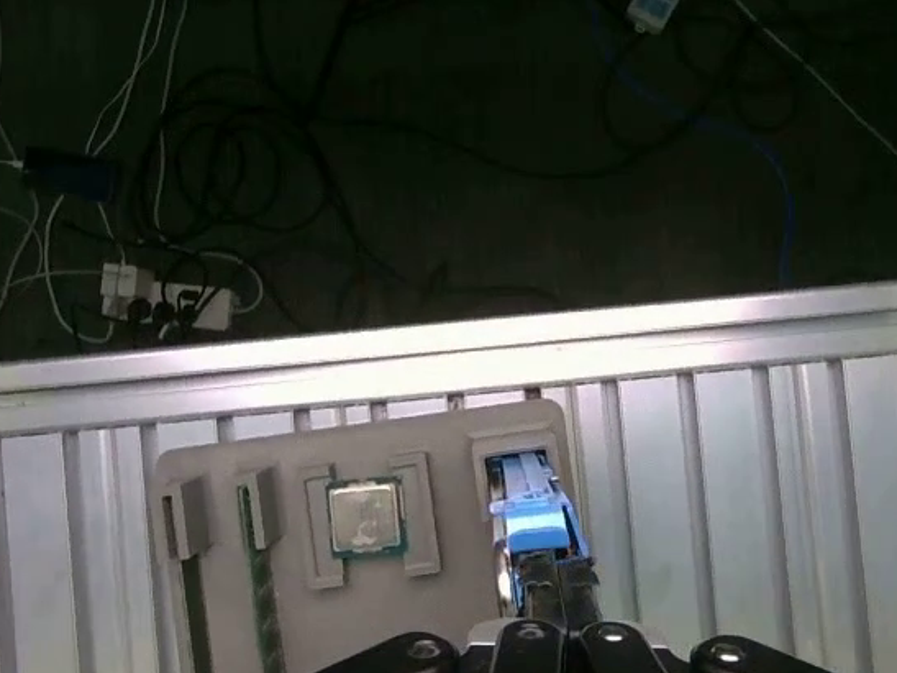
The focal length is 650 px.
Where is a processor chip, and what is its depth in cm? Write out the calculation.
Pixel: (366, 522)
Edge pixels: (363, 479), (369, 553)
Apparent span = √((369 - 363)² + (553 - 479)²) = 74 px
Physical span ≈ 3.5 cm
Depth = focal length · physical span / apparent span = 650 · 3.5 / 74 = 30.7 cm
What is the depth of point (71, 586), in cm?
32.2
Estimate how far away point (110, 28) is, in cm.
113.1
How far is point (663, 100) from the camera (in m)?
1.129
